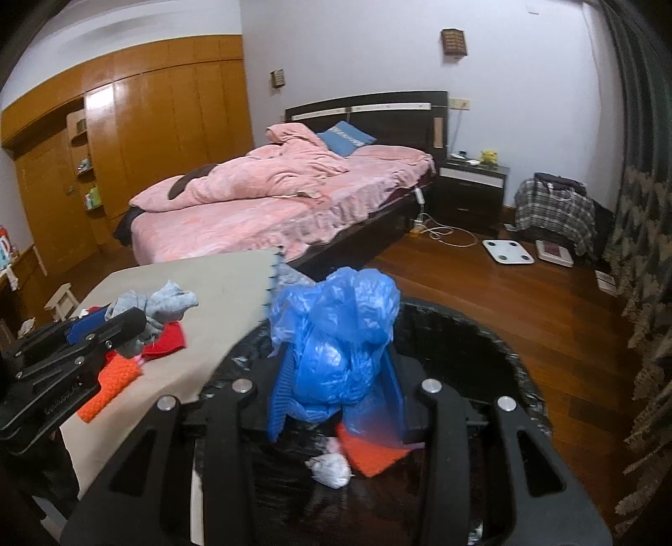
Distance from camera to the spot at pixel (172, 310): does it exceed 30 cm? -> nope
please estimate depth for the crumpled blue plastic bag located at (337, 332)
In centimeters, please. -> around 10.5 cm
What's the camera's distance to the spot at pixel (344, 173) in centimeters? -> around 138.9 cm
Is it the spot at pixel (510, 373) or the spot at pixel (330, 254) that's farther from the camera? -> the spot at pixel (330, 254)
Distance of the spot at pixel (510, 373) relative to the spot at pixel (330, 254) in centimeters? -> around 97.1 cm
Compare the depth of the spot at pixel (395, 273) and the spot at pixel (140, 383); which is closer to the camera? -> the spot at pixel (140, 383)
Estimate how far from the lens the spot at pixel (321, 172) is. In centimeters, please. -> around 127.1 cm
